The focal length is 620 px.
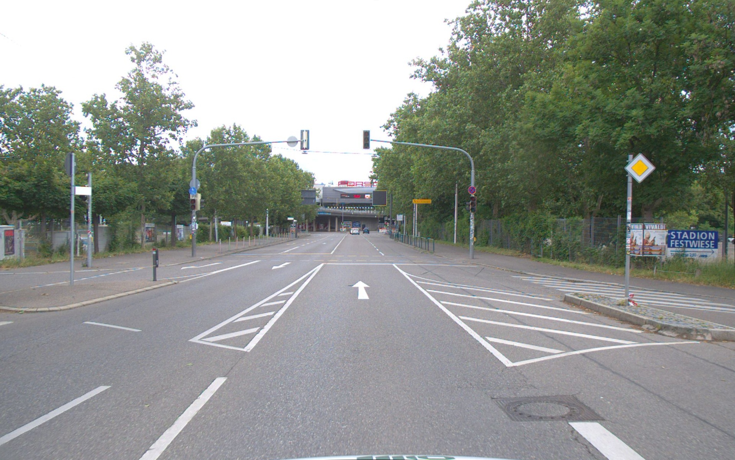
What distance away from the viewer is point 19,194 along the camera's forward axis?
24714 mm

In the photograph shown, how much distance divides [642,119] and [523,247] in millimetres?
16985

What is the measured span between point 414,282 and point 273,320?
26.7 ft

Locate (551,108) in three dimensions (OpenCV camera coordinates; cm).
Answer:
(698, -439, 2421)

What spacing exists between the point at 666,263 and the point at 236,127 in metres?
39.3

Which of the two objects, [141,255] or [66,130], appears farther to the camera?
[66,130]

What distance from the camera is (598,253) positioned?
27473 mm

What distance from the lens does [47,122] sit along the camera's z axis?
190 ft

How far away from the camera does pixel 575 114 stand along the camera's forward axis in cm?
2406

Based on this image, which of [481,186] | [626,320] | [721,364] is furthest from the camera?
[481,186]

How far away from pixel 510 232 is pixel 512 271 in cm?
1609

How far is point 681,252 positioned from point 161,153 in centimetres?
2861

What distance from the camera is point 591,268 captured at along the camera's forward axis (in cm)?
2488

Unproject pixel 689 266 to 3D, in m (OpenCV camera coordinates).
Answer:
(11.12, 1.34, 21.77)

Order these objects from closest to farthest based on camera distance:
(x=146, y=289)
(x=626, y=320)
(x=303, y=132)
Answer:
(x=626, y=320)
(x=146, y=289)
(x=303, y=132)

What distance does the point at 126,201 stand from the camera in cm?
3084

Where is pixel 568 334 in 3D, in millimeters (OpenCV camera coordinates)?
(2956, 1559, 9382)

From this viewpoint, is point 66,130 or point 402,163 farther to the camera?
point 402,163

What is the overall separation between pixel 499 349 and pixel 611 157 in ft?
58.0

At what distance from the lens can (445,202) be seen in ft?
213

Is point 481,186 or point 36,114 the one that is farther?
point 36,114

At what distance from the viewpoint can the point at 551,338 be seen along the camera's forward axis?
9.03 metres

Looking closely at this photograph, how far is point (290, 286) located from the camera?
54.9 feet
